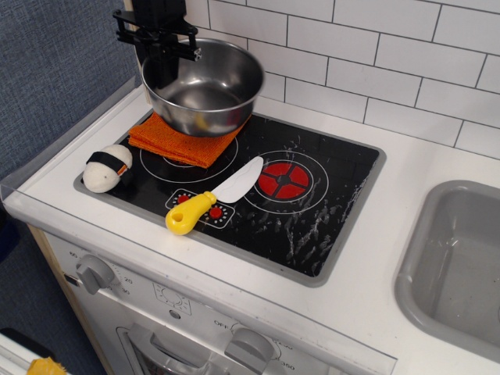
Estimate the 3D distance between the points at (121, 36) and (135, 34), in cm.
2.6
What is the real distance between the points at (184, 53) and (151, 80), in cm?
5.9
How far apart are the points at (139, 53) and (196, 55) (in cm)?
6.4
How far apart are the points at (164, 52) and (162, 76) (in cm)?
2.8
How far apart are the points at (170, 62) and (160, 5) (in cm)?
6.1
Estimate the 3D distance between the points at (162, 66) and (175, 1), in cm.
6.3
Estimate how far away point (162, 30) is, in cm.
44.5
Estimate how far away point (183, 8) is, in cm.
46.9
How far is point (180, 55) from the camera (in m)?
0.459
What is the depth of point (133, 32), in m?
0.485
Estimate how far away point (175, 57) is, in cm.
48.5
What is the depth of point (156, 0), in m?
0.435
